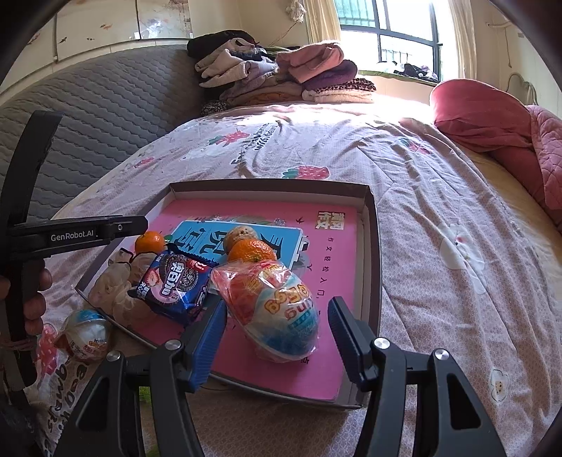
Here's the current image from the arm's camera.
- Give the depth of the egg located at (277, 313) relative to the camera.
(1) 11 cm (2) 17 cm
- 1
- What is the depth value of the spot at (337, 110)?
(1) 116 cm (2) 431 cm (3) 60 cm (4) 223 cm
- 3
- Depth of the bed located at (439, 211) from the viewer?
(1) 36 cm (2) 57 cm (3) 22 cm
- 3
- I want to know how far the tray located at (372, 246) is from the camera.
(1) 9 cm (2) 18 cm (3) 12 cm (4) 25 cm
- 2
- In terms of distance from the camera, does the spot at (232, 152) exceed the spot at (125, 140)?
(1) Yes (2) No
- 2
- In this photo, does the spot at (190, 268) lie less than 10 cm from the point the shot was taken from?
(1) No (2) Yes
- 1
